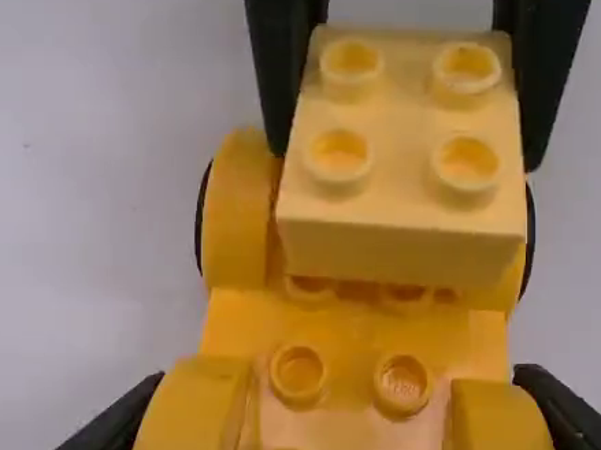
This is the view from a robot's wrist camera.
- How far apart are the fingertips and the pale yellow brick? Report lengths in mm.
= 50
